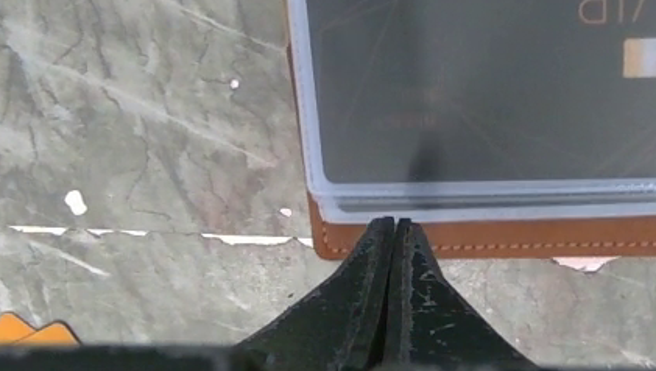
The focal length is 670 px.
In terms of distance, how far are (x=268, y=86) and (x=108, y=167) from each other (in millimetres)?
53

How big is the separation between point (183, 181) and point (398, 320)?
11.2cm

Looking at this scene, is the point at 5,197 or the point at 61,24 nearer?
the point at 61,24

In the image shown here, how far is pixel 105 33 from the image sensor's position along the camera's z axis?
0.592 ft

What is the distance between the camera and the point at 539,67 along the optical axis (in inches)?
5.49

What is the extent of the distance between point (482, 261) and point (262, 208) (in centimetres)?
6.1

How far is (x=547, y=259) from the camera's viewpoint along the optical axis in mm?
172

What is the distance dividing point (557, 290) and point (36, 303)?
0.15 m

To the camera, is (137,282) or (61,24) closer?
(61,24)

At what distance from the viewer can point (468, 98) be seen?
0.14 metres

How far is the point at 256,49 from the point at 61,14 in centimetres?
5.2

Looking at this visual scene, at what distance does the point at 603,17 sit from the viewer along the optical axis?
133 millimetres

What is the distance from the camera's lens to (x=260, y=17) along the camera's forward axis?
169mm

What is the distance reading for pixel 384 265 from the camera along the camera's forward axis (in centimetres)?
11.4

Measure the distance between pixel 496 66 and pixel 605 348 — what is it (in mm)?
88

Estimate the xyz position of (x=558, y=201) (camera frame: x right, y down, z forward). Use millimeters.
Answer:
(54, 4, 152)

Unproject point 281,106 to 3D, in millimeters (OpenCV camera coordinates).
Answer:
(-11, -20, 175)

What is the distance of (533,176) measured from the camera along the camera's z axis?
0.493 ft

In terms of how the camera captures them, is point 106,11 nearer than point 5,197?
Yes

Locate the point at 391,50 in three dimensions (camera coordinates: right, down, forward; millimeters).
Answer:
(14, -29, 146)

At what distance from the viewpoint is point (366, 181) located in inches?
6.28

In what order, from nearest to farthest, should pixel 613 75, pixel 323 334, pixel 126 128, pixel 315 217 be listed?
pixel 323 334
pixel 613 75
pixel 315 217
pixel 126 128

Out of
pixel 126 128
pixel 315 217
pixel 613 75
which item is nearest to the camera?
pixel 613 75
